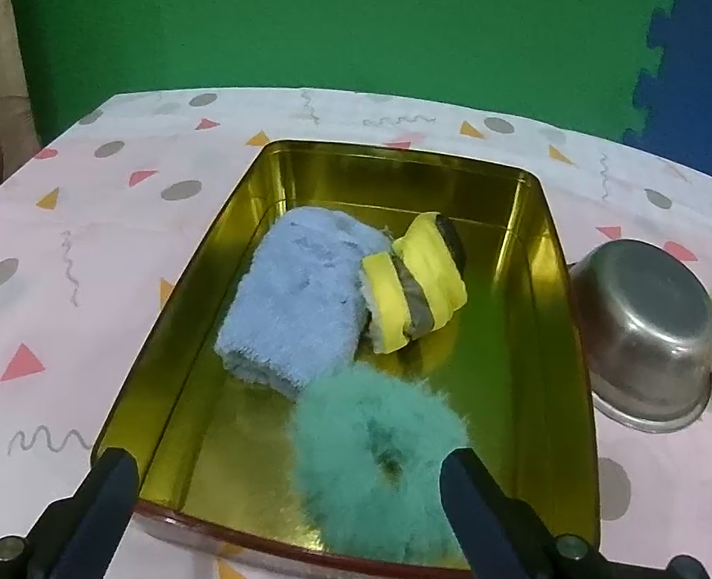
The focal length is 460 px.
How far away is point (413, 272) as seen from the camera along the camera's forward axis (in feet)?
0.683

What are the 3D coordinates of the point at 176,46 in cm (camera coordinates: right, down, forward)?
(-20.1, -29.7, 46.4)

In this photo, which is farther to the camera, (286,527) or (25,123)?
(25,123)

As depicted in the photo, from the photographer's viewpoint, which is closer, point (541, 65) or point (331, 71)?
point (541, 65)

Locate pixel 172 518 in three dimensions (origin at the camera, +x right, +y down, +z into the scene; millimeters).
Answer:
(-56, 71, 122)

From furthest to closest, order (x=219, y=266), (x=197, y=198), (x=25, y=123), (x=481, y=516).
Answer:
(x=25, y=123)
(x=197, y=198)
(x=219, y=266)
(x=481, y=516)

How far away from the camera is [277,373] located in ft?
0.608

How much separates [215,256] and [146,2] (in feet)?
1.399

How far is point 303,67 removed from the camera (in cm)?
46.3

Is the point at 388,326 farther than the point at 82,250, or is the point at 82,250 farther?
the point at 82,250

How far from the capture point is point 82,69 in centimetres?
49.4

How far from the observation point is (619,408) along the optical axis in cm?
20.6

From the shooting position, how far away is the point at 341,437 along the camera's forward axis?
165 millimetres

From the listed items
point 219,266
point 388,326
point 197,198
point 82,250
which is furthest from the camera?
point 197,198

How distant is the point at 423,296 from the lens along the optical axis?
0.682 ft

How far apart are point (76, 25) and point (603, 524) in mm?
713

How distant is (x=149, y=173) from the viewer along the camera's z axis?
346 mm

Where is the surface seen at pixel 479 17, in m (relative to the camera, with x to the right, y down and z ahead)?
(0.132, -0.272, 0.392)

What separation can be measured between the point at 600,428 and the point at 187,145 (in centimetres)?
38.1

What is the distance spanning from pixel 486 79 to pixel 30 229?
0.451 meters

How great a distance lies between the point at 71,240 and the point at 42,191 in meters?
0.107

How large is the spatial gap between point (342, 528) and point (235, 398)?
0.085m

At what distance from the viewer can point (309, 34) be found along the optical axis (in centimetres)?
43.8
